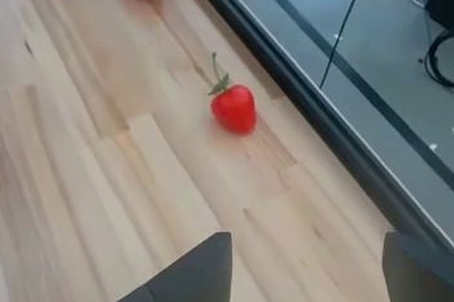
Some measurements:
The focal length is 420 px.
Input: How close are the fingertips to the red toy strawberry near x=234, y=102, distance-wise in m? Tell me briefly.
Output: Something like 0.267 m.
